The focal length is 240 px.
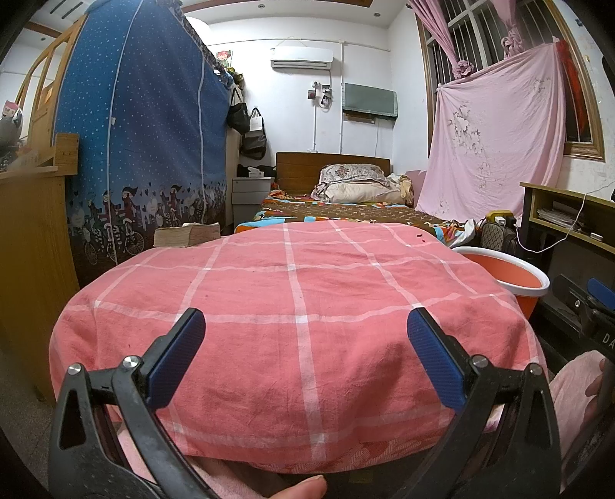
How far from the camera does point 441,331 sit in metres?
0.08

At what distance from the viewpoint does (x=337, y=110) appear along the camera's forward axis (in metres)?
2.62

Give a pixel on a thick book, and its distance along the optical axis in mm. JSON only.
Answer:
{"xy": [186, 235], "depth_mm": 378}

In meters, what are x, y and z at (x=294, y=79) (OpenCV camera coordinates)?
(-0.116, -2.112, 2.484)

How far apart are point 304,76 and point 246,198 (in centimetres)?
179.0

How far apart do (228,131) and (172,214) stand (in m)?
1.37

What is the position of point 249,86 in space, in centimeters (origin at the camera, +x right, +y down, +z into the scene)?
(-69.7, -203.5, 247.6)

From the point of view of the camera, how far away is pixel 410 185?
230.8cm

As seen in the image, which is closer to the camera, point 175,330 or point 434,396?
point 175,330

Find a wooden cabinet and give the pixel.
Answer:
(31, 261)

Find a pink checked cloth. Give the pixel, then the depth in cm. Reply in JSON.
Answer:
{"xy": [300, 292], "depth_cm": 23.0}

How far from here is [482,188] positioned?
1250 millimetres

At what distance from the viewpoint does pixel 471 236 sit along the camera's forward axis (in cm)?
91.8

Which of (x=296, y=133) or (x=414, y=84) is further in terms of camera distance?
(x=296, y=133)

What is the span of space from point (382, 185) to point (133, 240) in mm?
2233

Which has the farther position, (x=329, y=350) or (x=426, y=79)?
(x=426, y=79)

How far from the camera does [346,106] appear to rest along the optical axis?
8.318 ft

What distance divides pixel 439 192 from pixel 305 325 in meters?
2.01

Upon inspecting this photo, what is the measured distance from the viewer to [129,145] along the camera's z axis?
0.66 meters

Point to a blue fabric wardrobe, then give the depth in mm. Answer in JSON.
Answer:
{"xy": [142, 134], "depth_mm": 709}

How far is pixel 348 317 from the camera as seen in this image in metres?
0.19
